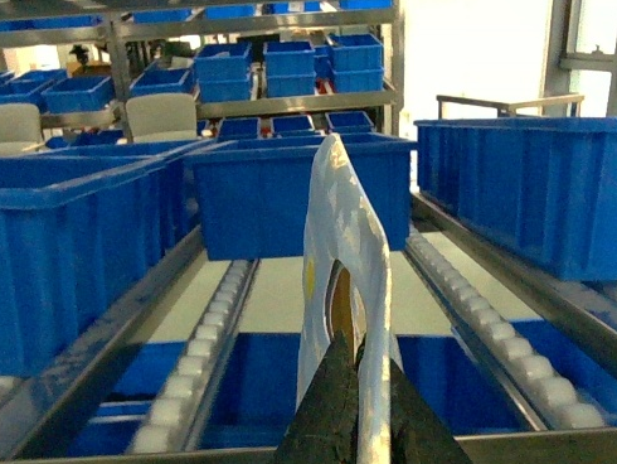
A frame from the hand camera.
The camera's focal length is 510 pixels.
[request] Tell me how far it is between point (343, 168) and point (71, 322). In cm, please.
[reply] 44.4 cm
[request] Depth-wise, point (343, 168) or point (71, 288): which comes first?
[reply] point (343, 168)
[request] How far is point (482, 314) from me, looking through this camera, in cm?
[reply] 56.6 cm
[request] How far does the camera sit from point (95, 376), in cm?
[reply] 45.7 cm
